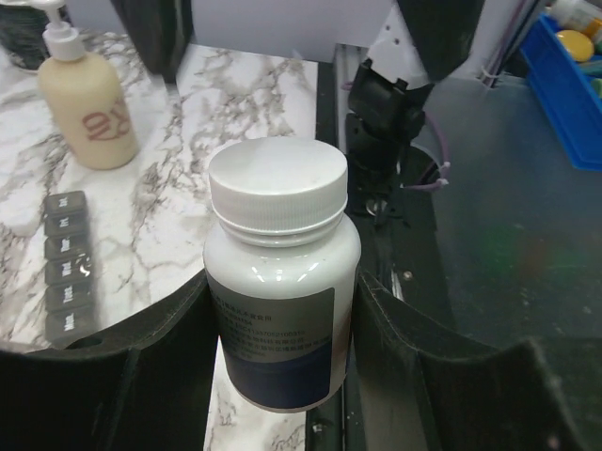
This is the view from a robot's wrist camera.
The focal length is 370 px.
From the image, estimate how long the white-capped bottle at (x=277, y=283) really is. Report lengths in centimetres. 9.3
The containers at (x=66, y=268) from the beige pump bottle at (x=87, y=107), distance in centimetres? 16.9
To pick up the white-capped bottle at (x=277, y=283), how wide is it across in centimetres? 4.3
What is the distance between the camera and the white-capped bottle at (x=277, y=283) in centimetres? 9.7
